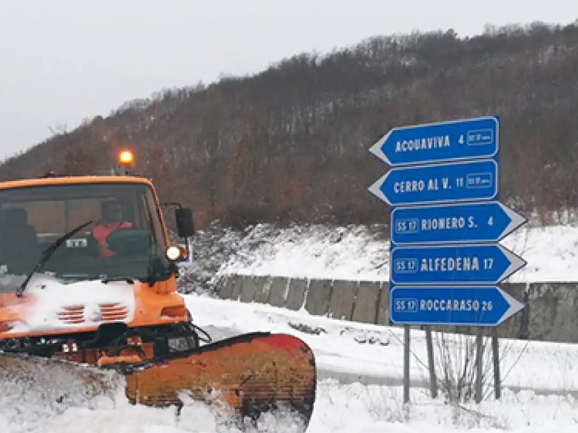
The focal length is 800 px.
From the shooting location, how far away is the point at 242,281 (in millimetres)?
31374

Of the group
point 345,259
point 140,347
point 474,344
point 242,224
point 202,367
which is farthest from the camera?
point 242,224

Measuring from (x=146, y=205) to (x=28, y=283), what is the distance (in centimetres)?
142

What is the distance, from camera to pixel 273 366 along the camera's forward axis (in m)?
6.14

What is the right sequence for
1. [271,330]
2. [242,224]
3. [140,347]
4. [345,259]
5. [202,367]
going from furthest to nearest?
[242,224]
[345,259]
[271,330]
[140,347]
[202,367]

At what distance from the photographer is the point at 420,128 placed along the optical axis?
877 centimetres

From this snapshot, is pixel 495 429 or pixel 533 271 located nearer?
pixel 495 429

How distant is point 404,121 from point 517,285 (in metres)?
49.8

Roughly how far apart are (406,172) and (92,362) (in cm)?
386

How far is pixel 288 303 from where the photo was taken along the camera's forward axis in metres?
25.9

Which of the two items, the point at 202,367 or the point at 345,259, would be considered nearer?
the point at 202,367

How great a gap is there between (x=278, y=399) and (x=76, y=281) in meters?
2.57

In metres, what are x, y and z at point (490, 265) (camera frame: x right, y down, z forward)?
(2.05, 0.50, 8.13)

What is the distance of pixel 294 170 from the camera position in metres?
51.9

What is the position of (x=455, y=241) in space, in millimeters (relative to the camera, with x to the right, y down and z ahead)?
(1743, 261, 8388)

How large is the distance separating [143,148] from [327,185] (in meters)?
37.0

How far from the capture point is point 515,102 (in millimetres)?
69922

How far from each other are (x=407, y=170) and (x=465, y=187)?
2.47 feet

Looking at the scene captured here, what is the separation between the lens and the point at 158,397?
6.04 metres

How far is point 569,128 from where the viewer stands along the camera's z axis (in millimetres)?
42607

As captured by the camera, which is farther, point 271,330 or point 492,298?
point 271,330

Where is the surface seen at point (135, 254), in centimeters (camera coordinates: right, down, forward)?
(-152, 37, 796)

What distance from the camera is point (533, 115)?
53996 millimetres
